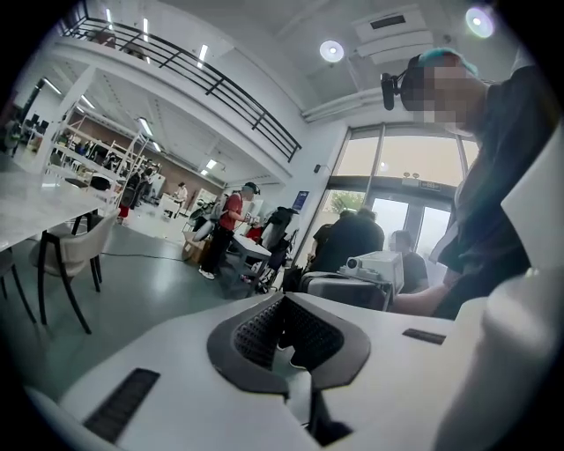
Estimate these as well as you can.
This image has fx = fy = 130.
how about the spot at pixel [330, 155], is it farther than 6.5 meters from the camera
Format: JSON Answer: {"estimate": false}
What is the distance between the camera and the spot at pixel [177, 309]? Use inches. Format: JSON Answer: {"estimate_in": 39.5}
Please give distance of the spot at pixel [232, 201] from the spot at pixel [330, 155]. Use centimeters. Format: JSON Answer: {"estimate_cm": 245.4}
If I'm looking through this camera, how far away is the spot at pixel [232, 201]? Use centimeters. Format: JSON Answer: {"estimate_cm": 193.9}
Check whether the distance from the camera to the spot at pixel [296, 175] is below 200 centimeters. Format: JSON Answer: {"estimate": false}
